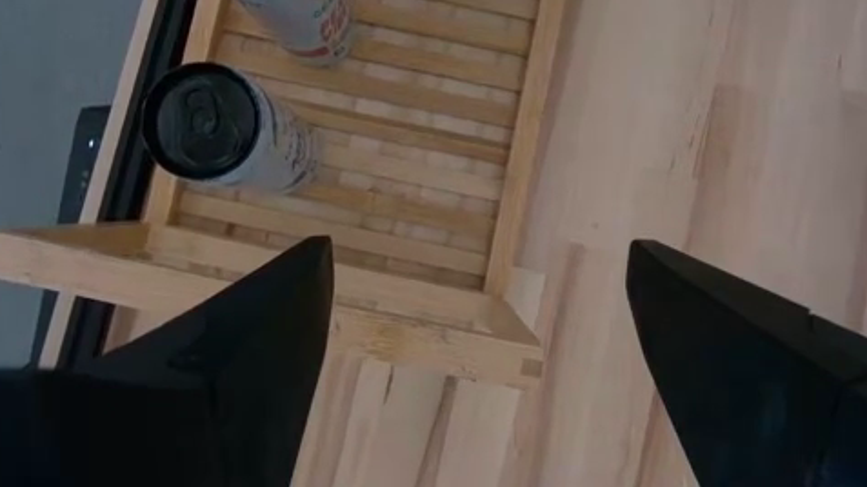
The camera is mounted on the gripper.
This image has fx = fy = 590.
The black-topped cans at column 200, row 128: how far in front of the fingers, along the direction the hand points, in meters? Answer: Approx. 0.161 meters.
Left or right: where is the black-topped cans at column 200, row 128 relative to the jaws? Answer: I'm going with left.
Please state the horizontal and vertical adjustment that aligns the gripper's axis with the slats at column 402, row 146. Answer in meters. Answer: You'd move 0.040 meters to the left and 0.074 meters down.
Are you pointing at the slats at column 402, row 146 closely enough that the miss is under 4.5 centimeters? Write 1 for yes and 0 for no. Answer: 0
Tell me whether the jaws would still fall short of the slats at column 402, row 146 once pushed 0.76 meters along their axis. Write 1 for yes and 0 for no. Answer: 0
